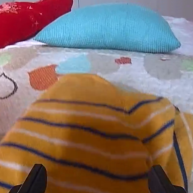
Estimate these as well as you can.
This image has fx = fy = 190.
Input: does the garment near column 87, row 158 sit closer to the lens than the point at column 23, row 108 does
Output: Yes
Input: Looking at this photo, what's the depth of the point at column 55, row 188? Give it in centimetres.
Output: 14.5
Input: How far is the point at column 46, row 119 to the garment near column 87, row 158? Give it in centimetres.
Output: 6.8
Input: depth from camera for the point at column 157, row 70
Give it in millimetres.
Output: 423
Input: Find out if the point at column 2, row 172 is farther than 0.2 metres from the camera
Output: No
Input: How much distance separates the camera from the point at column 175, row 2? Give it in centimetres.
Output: 172.3
